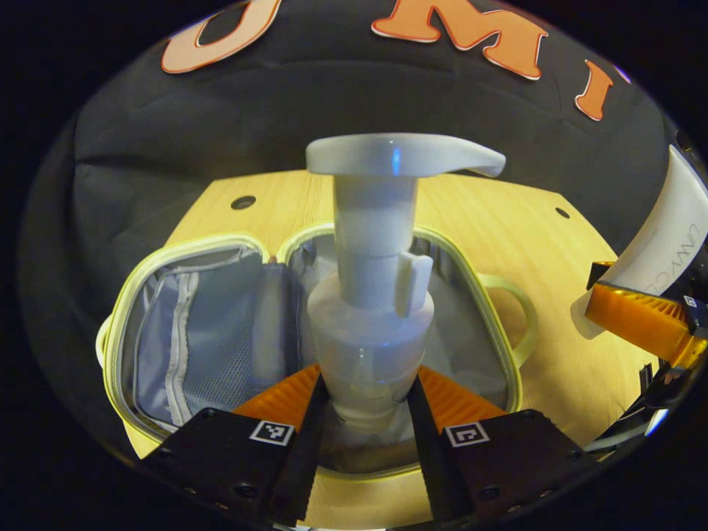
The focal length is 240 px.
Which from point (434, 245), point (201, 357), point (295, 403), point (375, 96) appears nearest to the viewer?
point (295, 403)

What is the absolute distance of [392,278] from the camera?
7.7 cm

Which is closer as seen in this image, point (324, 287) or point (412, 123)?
point (324, 287)

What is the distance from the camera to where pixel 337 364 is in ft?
0.29

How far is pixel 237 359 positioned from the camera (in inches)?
6.90

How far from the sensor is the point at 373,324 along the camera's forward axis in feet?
0.26

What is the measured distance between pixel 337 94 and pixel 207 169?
14.33 inches

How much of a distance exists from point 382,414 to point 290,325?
11.7 cm

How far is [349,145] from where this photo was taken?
52mm

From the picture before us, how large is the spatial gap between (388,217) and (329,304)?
0.04m

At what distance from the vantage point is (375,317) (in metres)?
0.08

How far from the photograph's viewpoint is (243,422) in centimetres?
6.3

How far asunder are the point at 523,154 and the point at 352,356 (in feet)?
2.21

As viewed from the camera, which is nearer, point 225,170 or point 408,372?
point 408,372

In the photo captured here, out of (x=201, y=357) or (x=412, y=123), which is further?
(x=412, y=123)

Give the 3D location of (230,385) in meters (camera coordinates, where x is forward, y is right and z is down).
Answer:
(0.158, -0.108, 0.115)

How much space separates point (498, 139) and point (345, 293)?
0.63 meters

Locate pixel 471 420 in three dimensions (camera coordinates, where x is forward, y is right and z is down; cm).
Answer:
(6.8, 4.8, 7.3)

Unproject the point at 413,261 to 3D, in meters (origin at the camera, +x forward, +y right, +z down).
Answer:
(0.070, 0.018, -0.001)

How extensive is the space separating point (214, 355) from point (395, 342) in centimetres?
19.4

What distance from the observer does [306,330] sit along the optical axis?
21.2cm

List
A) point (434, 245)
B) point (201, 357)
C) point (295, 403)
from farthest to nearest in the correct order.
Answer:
point (434, 245) > point (201, 357) > point (295, 403)

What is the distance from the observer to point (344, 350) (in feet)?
0.26
